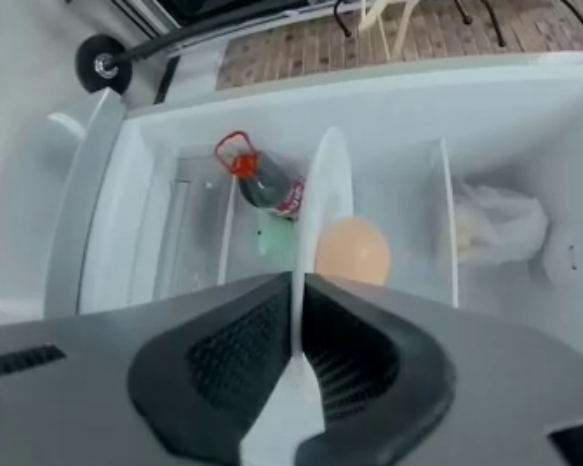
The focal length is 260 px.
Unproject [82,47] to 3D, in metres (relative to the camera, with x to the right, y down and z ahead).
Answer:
(-0.893, -0.679, 0.747)

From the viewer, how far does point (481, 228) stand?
1.392 ft

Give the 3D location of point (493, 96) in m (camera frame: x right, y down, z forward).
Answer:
(0.252, -0.152, 0.241)

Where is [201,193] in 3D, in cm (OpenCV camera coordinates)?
(-17.0, -6.8, 48.3)

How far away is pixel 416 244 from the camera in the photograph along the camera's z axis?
0.633 meters

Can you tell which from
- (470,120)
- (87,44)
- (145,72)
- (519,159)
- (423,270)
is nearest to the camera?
(470,120)

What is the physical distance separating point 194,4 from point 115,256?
3.448ft

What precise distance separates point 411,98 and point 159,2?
1.136 meters

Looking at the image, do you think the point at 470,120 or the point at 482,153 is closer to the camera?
the point at 470,120

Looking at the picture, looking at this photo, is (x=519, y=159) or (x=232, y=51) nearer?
(x=519, y=159)

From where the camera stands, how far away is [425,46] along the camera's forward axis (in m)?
0.759

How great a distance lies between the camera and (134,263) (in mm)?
468

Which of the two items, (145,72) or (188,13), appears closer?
(188,13)

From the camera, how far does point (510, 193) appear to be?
0.415m

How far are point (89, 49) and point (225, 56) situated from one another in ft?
2.116

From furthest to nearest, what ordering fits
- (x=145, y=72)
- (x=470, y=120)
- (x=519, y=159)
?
(x=145, y=72), (x=519, y=159), (x=470, y=120)

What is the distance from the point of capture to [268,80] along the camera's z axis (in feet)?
3.248

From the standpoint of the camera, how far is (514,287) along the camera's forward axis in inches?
19.73

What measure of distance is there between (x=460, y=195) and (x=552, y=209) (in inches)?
7.47

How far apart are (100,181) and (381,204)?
63.0 centimetres

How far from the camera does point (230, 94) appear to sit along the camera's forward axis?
34.5 cm

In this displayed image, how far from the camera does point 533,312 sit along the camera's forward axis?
0.428 m

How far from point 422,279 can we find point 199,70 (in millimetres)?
1309
